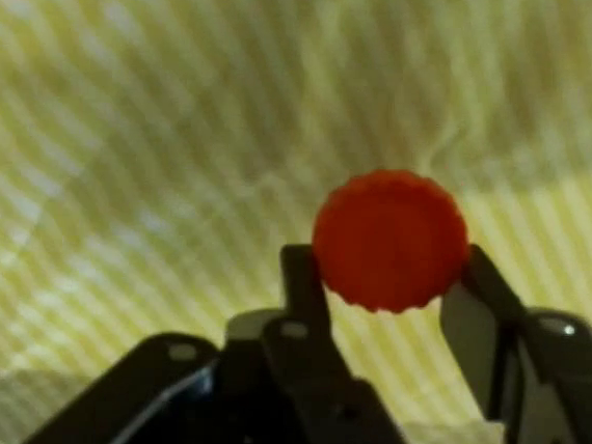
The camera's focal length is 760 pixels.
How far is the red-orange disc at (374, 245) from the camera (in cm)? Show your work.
Actual size ~ 3.0 cm
Edge pixels: (318, 263), (463, 218)
Apparent size = sqrt((463 - 318)**2 + (263 - 218)**2) = 152 px
Distance = focal length * actual size / apparent size = 760 * 3.0 / 152 = 15.0 cm
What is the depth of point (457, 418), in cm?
25.2
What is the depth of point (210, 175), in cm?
18.8
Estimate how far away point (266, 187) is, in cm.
19.1
